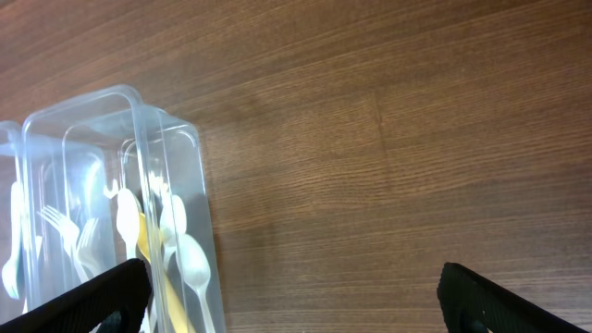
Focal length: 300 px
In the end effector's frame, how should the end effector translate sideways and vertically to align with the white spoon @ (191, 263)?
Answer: 10.5 cm left, 14.7 cm down
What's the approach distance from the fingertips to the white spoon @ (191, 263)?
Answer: 16.4 cm
